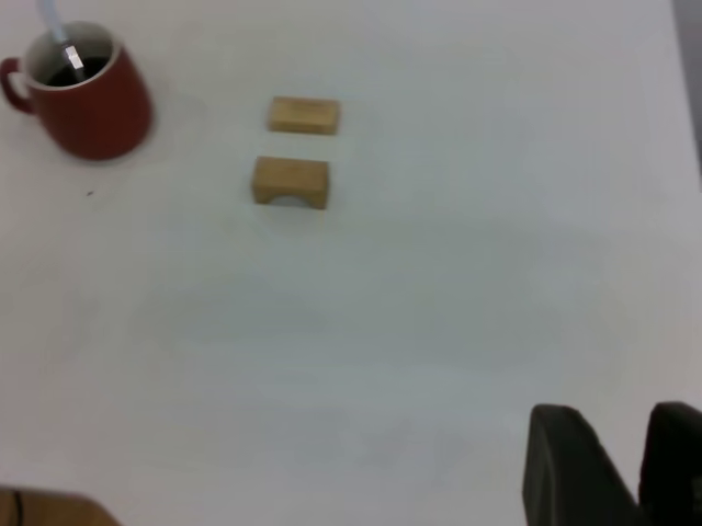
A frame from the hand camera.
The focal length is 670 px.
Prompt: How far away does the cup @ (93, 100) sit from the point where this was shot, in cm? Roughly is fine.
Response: Estimated at 52 cm.

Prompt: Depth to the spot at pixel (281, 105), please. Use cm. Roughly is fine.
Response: I'd estimate 59 cm.

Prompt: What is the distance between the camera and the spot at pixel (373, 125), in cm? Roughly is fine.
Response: About 60 cm.

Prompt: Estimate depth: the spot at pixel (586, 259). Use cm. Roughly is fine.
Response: The camera is 53 cm from the spot at pixel (586, 259).

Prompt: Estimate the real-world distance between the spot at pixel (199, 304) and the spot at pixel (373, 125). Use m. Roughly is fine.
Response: It's about 0.22 m.

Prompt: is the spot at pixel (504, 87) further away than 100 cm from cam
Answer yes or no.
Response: no

